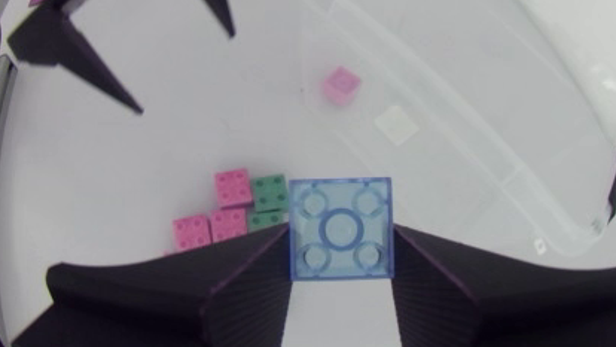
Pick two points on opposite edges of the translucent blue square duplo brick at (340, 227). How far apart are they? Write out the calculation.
True size: about 2.9 cm
Endpoints: (340, 180), (342, 279)
Size in pixels = sqrt((342 - 340)^2 + (279 - 180)^2) = 99 px
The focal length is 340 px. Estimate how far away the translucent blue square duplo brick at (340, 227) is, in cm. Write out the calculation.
Depth = focal length * true size / size in pixels = 340 * 2.9 / 99 = 10.0 cm
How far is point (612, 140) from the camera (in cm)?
21.2
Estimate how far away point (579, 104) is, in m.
0.263
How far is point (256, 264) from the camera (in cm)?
6.4
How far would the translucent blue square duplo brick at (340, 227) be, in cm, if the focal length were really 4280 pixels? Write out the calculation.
Depth = focal length * true size / size in pixels = 4280 * 2.9 / 99 = 125.4 cm
